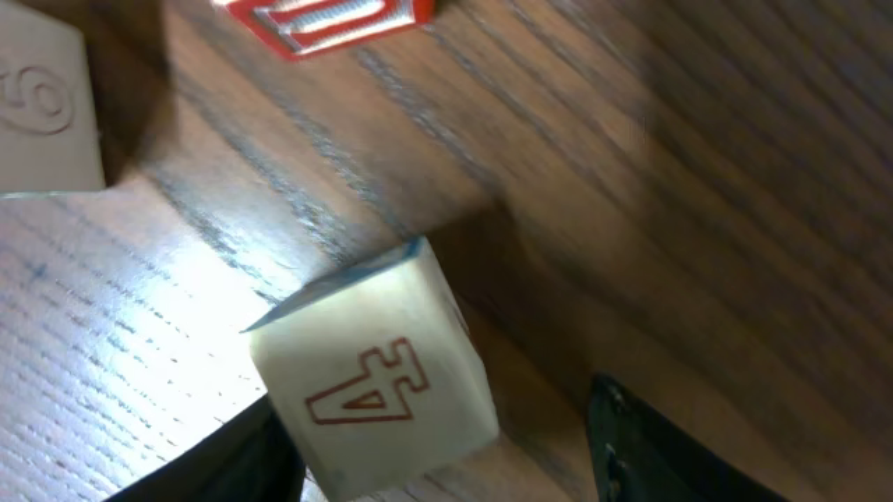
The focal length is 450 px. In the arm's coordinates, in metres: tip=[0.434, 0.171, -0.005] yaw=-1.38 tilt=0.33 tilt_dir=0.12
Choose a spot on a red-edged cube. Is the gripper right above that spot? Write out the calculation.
Red-edged cube: pixel (328, 21)
Spot straight below the gripper: (441, 415)
Gap right in the picture: about -0.020 m
Gap up in the picture: about 0.075 m
Picture right, in the arm's axes = (cos(yaw), sin(yaw)) = (cos(-1.38), sin(-1.38)) = (0.190, -0.982)
Picture up, in the arm's axes = (-sin(yaw), cos(yaw)) = (0.982, 0.190)
Move = gap right * picture right + gap up * picture up = -0.020 * (0.190, -0.982) + 0.075 * (0.982, 0.190) = (0.070, 0.034) m
Goal = tip + move = (0.434, 0.171) + (0.070, 0.034) = (0.504, 0.205) m
Length of the move = sqrt(0.070^2 + 0.034^2) = 0.078 m
Lined up (within 0.02 m)? 0.078 >= 0.02, so no
